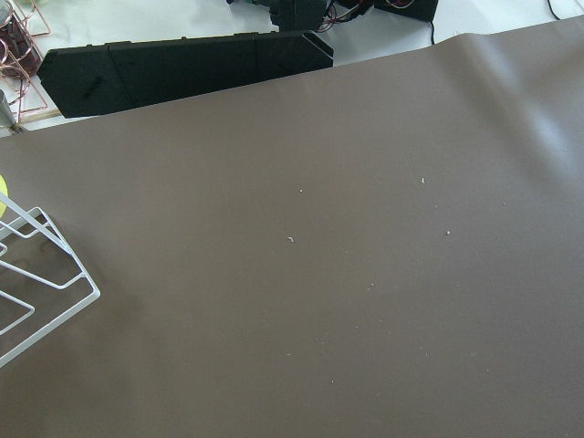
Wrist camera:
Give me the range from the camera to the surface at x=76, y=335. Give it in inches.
Approximately 16.8 in.
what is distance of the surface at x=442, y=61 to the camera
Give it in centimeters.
That's 59.3 cm.
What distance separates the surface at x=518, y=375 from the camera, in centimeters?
41.6 cm from the camera.
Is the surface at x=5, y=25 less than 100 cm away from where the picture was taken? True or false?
true
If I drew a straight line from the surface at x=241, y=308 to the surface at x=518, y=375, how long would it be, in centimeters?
Looks like 28.3 cm.
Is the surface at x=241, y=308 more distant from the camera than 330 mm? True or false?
true
